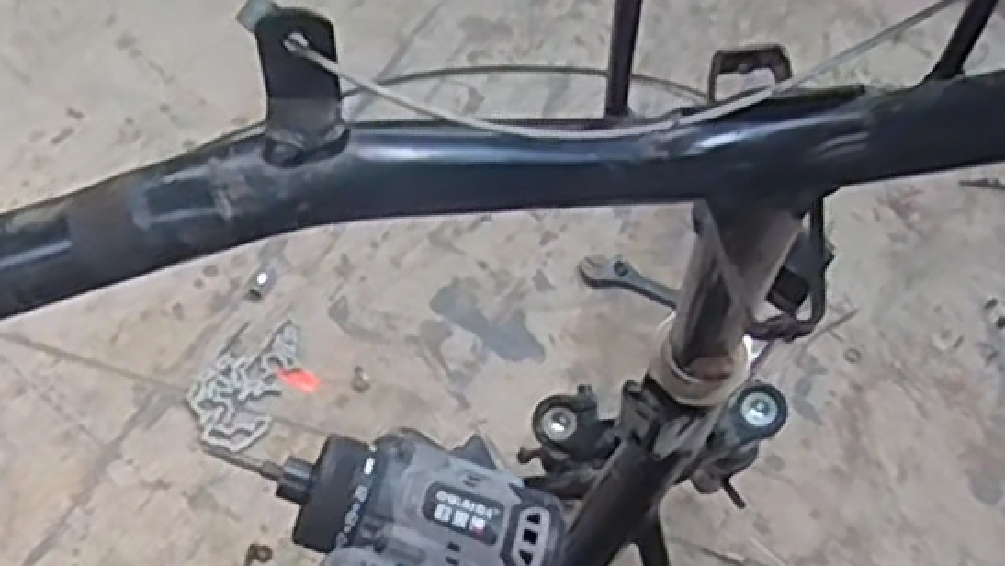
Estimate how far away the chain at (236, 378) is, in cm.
116.9
